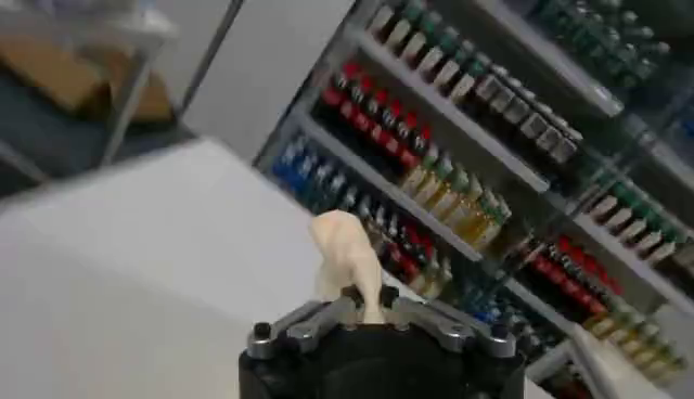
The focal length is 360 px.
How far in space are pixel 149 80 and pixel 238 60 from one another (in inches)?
19.33

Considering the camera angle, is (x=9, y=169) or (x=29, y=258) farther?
(x=9, y=169)

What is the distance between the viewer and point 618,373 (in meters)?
1.120

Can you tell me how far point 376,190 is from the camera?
1.594m

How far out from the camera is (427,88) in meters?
1.235

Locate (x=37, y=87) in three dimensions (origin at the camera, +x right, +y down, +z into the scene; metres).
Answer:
(-1.412, -0.531, 1.615)

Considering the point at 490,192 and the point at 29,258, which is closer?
the point at 29,258

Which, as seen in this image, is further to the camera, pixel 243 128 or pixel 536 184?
pixel 243 128

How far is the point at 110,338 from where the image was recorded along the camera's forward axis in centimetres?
27.3

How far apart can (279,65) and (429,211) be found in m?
1.142

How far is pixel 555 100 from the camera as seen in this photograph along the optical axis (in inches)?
57.57

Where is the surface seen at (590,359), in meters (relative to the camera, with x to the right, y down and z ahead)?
(0.758, 0.486, 1.111)

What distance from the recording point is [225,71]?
6.366 feet

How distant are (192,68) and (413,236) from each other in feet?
4.963

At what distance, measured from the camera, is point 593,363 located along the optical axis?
1.091 m

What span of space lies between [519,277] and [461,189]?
44.0 centimetres

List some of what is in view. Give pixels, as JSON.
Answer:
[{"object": "shirt", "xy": [346, 252]}]

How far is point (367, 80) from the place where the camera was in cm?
134.5
